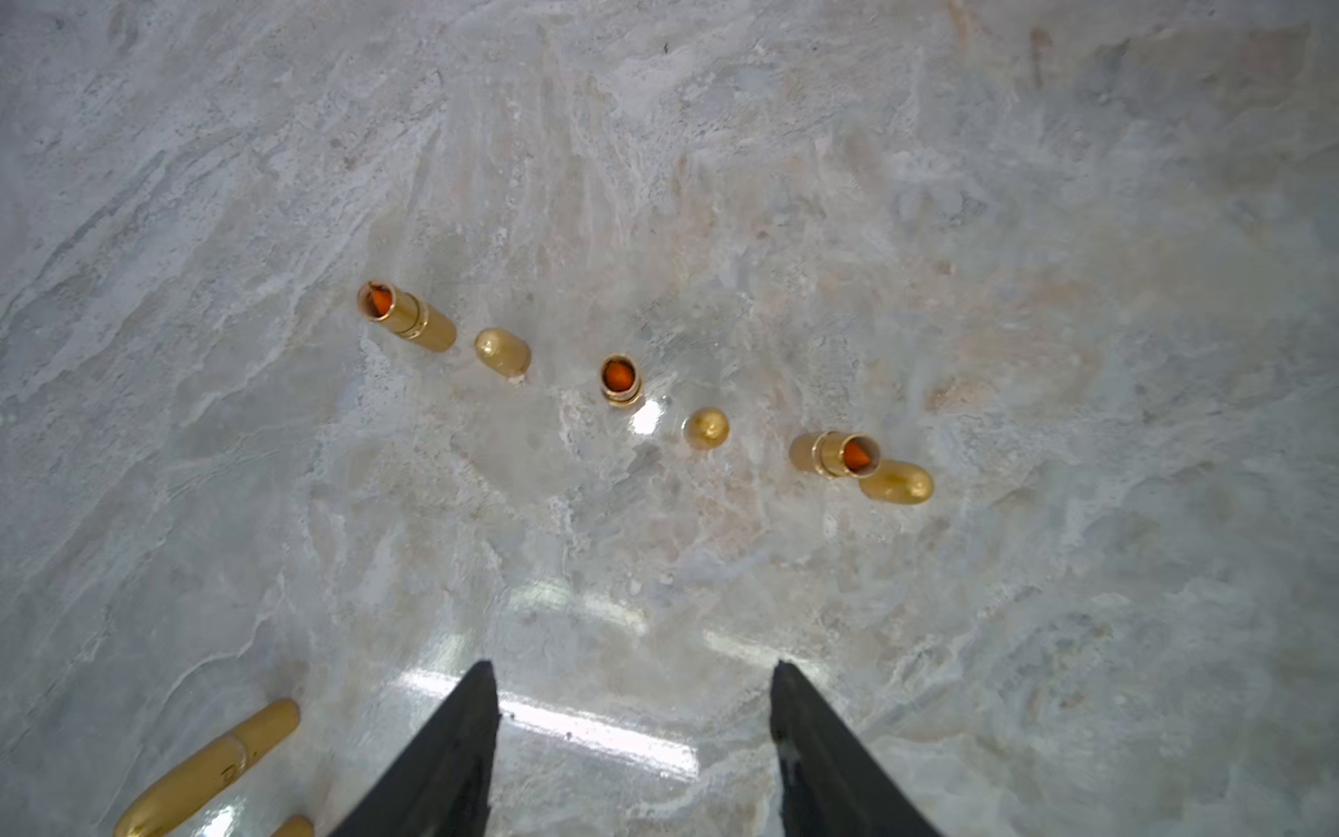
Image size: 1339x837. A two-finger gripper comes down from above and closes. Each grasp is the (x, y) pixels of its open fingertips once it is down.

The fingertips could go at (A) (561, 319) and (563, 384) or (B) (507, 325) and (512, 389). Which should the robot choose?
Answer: B

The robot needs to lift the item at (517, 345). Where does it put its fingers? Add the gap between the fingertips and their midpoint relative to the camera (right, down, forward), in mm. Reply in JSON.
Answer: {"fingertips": [[490, 393], [532, 321]], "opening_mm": 40, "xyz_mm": [-65, -30, 238]}

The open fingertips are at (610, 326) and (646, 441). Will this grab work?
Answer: Yes

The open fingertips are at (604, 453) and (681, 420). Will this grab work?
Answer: No

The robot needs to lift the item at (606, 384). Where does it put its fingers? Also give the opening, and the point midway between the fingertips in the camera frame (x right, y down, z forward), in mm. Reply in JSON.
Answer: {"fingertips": [[584, 402], [660, 367]], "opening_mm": 38, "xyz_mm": [-9, -15, 217]}

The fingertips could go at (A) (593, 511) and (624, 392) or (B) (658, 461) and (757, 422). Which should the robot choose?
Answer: B

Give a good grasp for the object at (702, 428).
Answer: [[693, 389], [713, 467]]

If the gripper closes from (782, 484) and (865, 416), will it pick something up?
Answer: Yes

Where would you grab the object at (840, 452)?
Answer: [[821, 414], [830, 493]]

